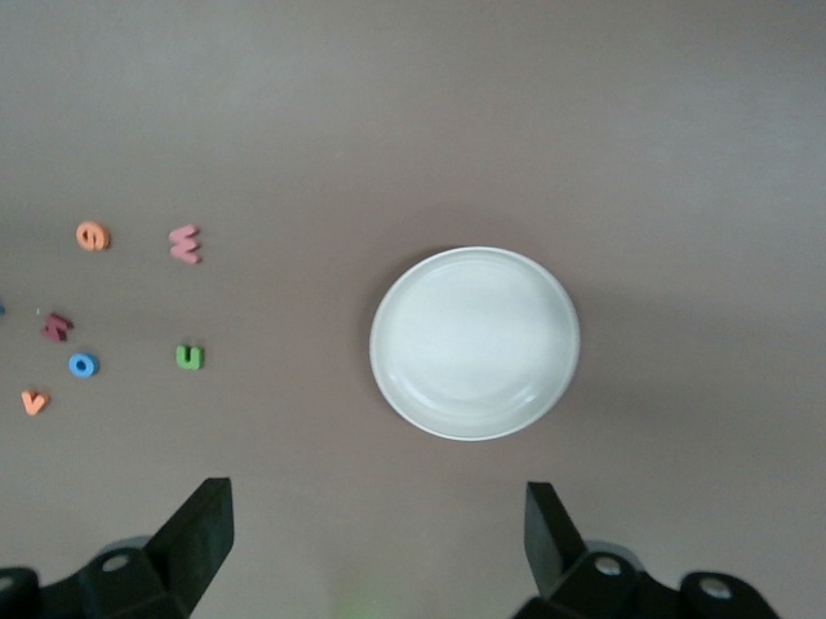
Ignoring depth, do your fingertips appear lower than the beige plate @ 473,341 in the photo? Yes.
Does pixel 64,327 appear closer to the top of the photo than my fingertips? Yes.
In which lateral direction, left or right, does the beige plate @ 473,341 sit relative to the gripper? Right.
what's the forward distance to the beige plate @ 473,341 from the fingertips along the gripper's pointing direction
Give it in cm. ~33.3 centimetres.
